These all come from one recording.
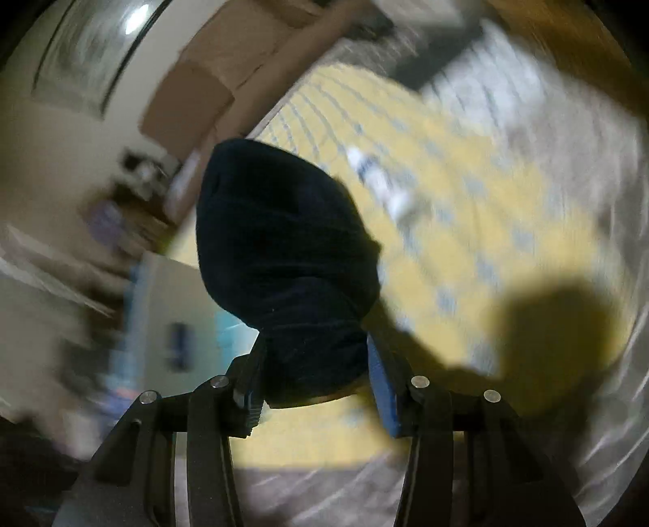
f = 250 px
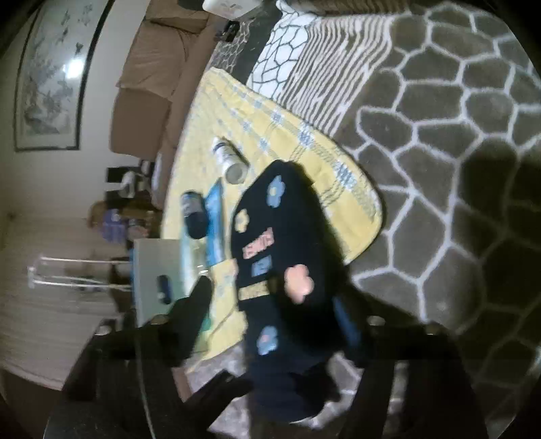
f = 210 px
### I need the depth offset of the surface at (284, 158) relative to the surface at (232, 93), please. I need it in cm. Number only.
-10.8

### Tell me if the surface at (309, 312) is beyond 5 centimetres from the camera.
Yes

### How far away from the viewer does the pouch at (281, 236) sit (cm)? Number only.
15.6

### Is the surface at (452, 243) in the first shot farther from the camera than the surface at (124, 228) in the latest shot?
No

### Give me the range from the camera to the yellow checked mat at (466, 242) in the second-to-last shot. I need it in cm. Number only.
12.7

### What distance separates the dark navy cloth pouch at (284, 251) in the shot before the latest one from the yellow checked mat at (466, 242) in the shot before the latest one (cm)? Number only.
10.5

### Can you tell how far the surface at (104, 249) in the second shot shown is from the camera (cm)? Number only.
170.2

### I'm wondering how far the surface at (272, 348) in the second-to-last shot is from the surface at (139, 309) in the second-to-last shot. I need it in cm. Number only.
24.6

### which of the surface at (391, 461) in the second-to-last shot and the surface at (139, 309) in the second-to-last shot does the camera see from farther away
surface at (139, 309) in the second-to-last shot

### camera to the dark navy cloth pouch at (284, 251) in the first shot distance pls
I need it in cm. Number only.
13.2

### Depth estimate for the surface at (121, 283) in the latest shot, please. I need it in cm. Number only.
137.3

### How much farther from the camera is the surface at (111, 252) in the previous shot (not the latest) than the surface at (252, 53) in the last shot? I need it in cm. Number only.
133.6

